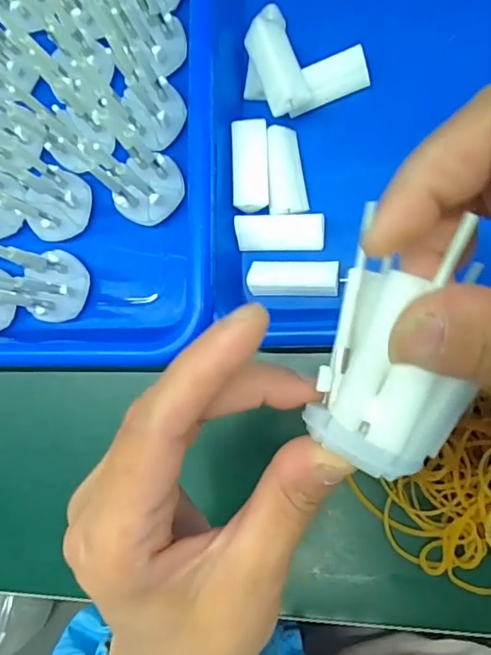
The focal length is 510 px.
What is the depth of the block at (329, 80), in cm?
26.8
